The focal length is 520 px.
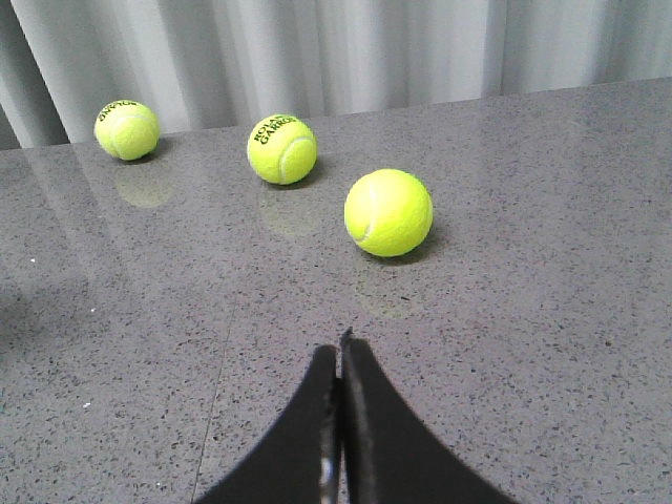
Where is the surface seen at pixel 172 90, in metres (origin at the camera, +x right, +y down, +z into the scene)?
(-0.201, -0.188, 0.655)

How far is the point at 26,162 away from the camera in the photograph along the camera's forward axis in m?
0.631

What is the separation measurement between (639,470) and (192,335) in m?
0.268

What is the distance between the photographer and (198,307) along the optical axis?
379 mm

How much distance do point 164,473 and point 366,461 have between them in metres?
0.241

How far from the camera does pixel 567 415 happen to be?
276 millimetres

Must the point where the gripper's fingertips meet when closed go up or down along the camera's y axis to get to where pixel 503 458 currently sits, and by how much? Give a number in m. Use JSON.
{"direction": "down", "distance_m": 0.077}

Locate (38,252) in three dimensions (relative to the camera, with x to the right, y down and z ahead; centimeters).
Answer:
(-26.1, 1.1, 46.2)

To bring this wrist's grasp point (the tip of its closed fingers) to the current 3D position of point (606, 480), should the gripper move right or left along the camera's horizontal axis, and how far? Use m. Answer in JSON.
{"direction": "right", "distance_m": 0.126}

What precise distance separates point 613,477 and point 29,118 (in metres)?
0.732

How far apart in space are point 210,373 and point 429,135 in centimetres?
36.8

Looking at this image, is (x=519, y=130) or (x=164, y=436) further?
(x=519, y=130)

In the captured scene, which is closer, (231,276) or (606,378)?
(606,378)

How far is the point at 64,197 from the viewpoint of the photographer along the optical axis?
543 mm

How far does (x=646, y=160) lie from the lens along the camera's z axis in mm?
480

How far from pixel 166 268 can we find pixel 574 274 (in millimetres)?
310

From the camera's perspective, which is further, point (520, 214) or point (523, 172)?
point (523, 172)

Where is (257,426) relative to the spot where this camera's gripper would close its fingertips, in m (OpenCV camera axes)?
(-0.045, 0.072, 0.173)

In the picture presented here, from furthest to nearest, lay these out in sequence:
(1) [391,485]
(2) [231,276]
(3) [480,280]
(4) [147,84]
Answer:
1. (4) [147,84]
2. (2) [231,276]
3. (3) [480,280]
4. (1) [391,485]

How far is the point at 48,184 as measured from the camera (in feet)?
1.880

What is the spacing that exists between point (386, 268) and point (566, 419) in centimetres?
16.0

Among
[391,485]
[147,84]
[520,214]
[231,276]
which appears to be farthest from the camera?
[147,84]

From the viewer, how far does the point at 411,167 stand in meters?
0.519

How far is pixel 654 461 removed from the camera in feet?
0.823

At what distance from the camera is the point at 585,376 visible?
29.5cm

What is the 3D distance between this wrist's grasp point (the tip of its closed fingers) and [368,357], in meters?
0.015

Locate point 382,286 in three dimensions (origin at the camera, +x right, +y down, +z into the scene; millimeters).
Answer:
(36, 34, 375)
